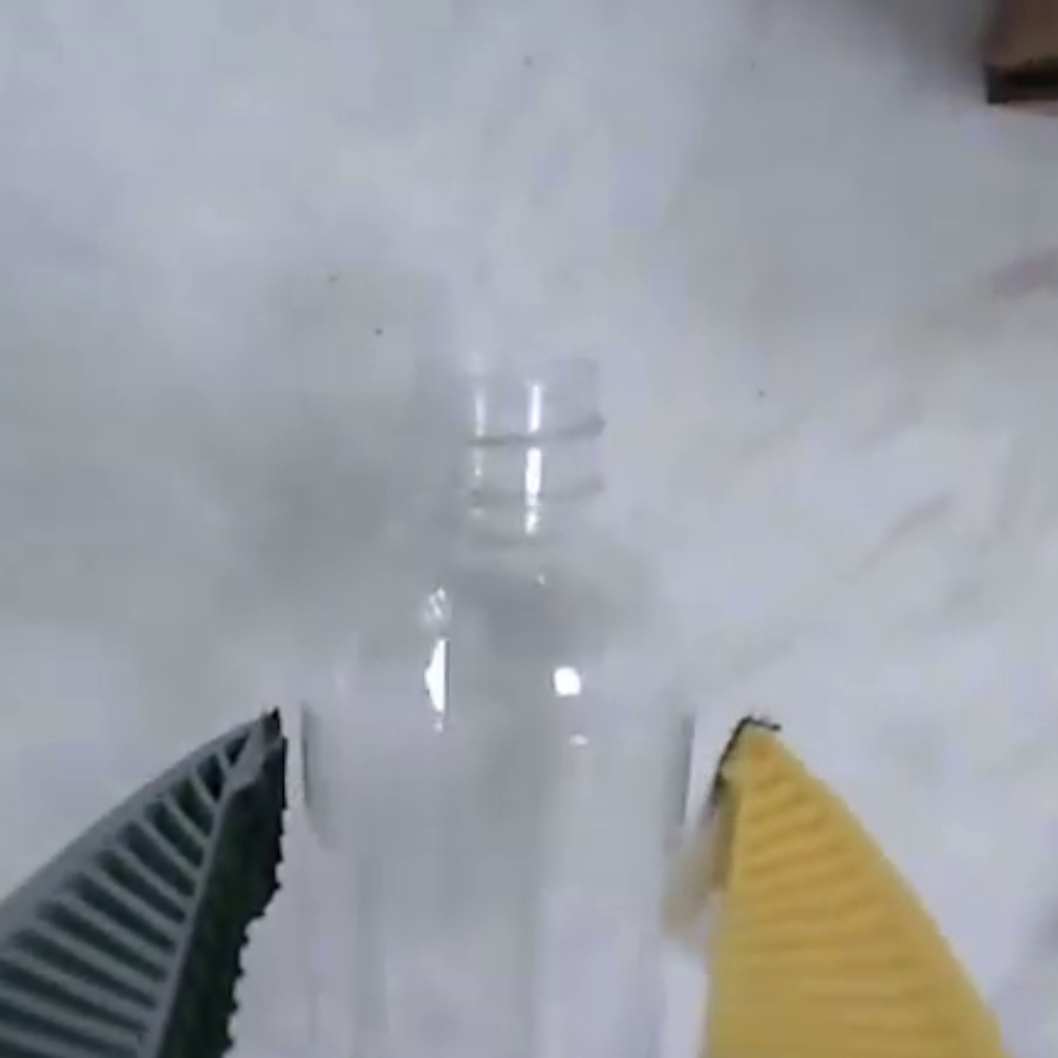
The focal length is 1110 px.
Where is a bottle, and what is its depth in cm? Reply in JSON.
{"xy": [497, 791], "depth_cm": 13.8}
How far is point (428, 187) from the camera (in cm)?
12.9
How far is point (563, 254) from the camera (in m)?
0.131
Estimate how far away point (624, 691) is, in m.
0.141
